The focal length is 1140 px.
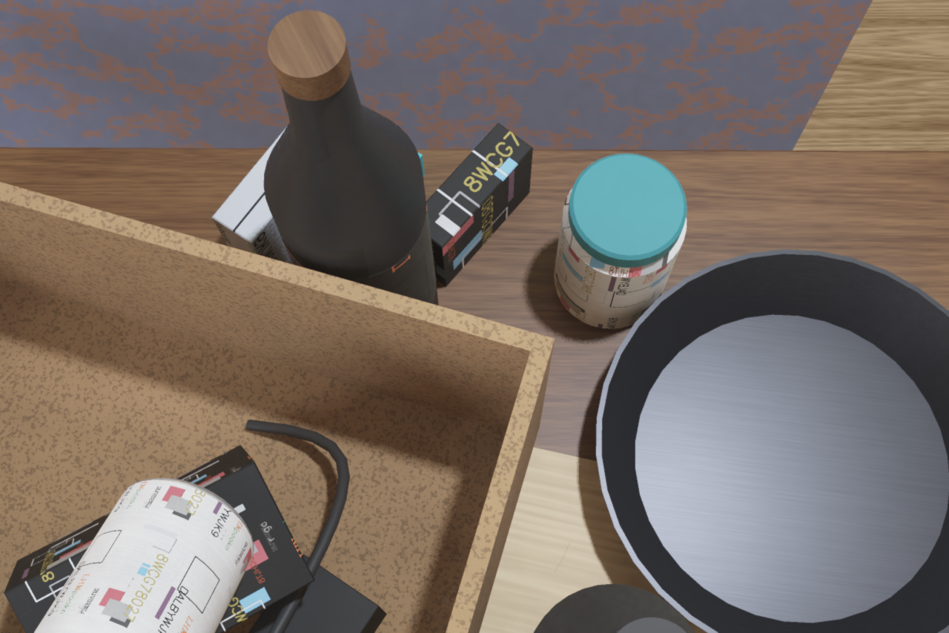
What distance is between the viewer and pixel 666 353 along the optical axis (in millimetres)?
697

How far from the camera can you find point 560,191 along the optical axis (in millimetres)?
747

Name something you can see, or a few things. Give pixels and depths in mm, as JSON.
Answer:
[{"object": "jar", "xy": [618, 239], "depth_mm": 612}]

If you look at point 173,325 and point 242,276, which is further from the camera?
point 173,325

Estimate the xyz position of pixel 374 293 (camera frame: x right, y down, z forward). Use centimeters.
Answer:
(-4.7, -1.1, 54.3)

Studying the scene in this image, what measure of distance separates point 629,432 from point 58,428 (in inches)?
13.57

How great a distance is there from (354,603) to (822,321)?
0.333 metres

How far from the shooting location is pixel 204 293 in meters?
0.608

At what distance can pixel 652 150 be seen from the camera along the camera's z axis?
0.757 m

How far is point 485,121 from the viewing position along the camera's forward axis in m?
1.323

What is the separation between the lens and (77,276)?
656 millimetres

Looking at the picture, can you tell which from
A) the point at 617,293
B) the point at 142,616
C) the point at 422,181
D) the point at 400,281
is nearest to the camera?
the point at 142,616

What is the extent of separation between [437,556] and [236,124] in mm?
805

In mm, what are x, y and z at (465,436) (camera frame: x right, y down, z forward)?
(-6, 72, 691)

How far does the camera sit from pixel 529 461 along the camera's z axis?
68.8 cm

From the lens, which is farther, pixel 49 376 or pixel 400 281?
pixel 49 376

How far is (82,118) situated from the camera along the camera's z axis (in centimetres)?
132.7

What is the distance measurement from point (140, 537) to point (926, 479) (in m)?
0.452
